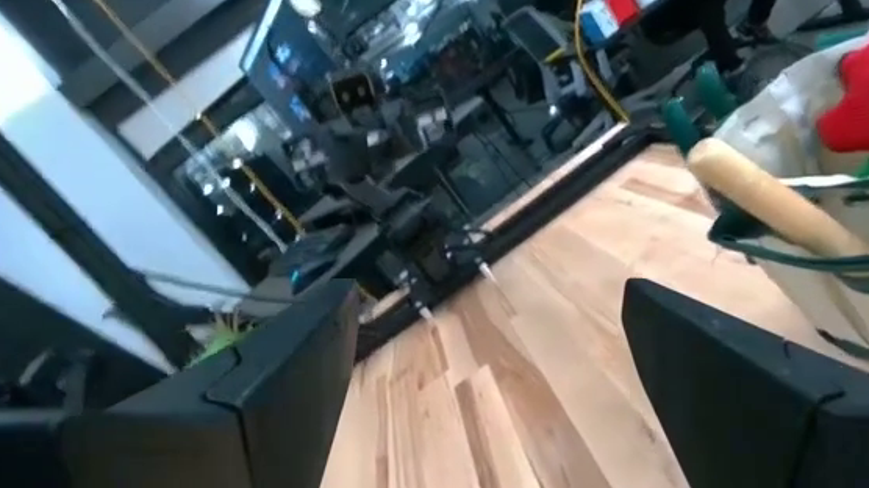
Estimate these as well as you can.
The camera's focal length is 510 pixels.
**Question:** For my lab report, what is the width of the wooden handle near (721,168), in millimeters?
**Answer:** 17 millimeters

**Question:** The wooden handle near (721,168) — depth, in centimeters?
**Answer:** 20.3 centimeters

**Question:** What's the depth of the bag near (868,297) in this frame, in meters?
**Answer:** 0.233 meters

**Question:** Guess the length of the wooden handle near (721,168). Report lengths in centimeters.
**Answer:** 8.1 centimeters

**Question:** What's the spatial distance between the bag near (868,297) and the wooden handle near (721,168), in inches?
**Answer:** 4.2 inches

